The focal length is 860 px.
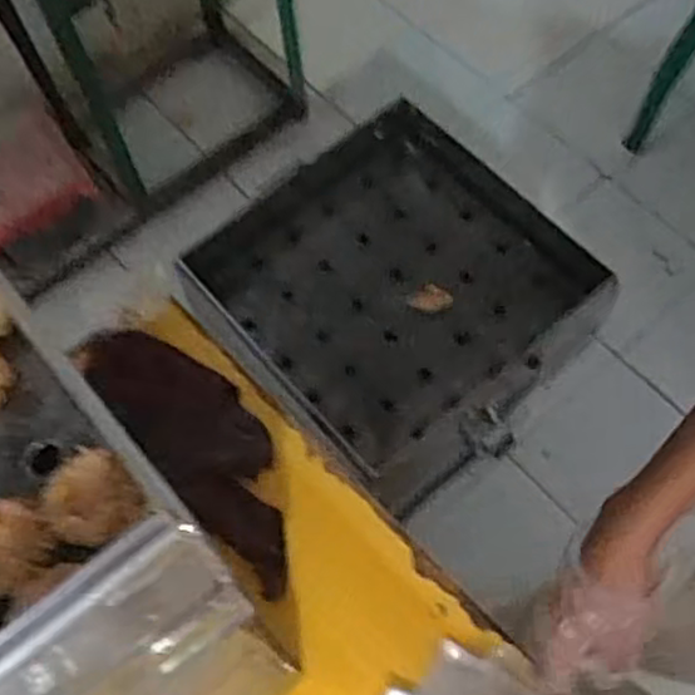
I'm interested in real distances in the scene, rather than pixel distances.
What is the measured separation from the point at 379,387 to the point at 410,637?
0.391m

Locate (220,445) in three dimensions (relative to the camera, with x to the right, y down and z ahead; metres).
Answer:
(-0.122, 0.094, 0.820)

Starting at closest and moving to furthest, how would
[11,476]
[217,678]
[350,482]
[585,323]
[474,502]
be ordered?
[11,476] < [217,678] < [350,482] < [585,323] < [474,502]

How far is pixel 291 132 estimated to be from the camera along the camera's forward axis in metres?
1.969

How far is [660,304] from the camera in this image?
71.05 inches

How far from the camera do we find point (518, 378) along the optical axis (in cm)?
102.8

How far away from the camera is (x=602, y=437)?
5.231 ft

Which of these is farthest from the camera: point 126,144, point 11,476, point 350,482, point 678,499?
point 126,144

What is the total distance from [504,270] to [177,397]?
51.8 centimetres

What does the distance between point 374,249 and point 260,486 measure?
0.472 m

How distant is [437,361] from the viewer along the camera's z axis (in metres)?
1.098

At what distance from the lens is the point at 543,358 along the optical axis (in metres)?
1.045

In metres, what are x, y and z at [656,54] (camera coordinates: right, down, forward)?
(0.747, -0.707, 2.102)

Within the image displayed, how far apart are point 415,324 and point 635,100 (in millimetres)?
1220

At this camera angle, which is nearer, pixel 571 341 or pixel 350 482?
pixel 350 482

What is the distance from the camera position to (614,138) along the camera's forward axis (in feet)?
6.647

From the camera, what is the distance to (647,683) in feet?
2.763

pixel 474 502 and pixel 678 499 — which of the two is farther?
pixel 474 502

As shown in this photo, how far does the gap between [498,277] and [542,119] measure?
105.5cm

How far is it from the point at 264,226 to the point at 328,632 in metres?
0.608

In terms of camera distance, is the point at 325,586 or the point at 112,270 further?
the point at 112,270

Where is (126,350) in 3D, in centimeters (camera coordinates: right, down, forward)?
(-21.4, 0.3, 83.3)

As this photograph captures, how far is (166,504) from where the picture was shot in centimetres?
31.1
